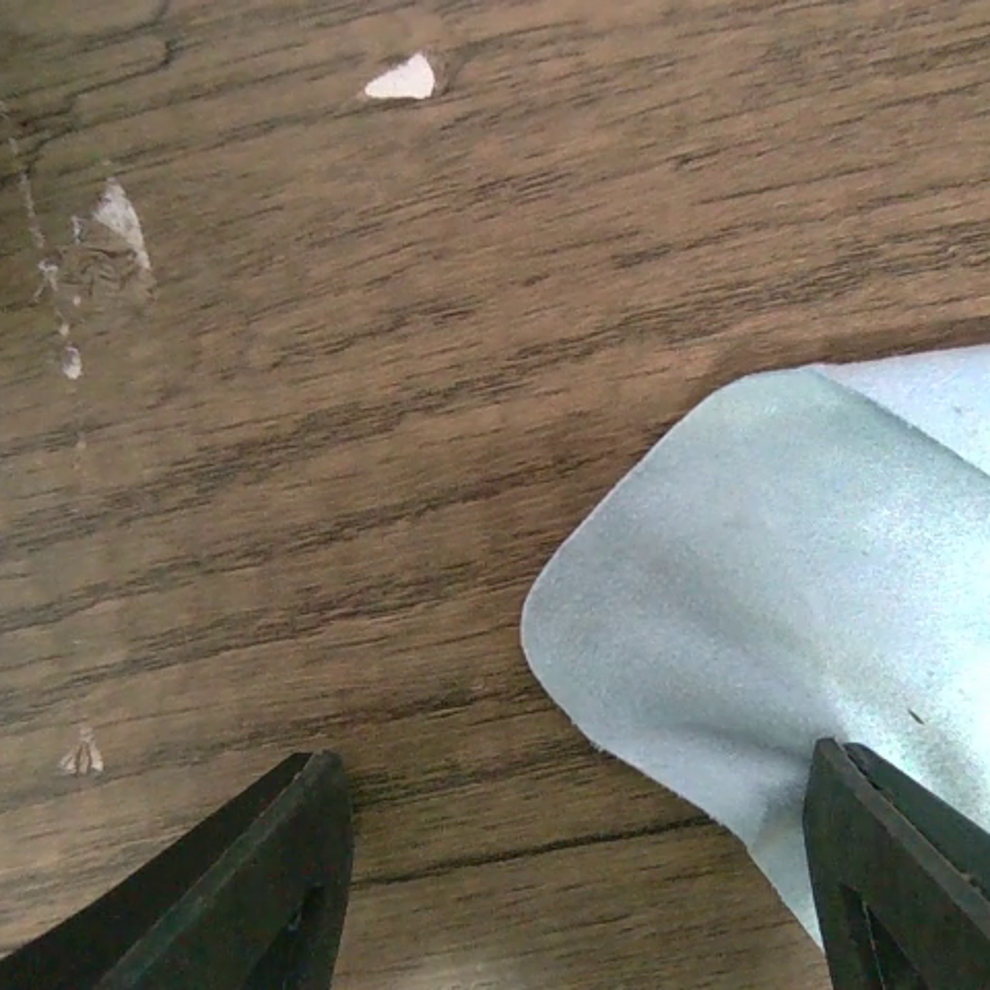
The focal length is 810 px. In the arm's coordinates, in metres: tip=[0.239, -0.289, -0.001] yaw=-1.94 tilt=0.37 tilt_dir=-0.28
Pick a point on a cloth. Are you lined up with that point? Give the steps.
Cloth: pixel (947, 562)
Going straight down, the gripper lands at: (579, 788)
Gap right in the picture ≈ 0.042 m
Gap up in the picture ≈ 0.028 m
Picture right, in the arm's axes = (cos(yaw), sin(yaw)) = (cos(-1.94), sin(-1.94)) = (-0.361, -0.933)
Picture up, in the arm's axes = (-sin(yaw), cos(yaw)) = (0.933, -0.361)
Move = gap right * picture right + gap up * picture up = 0.042 * (-0.361, -0.933) + 0.028 * (0.933, -0.361) = (0.011, -0.049) m
New position = tip + move = (0.239, -0.289) + (0.011, -0.049) = (0.250, -0.338) m
Length of the move = sqrt(0.011^2 + (-0.049)^2) = 0.050 m
Lined up (within 0.02 m)? 0.050 >= 0.02, so no
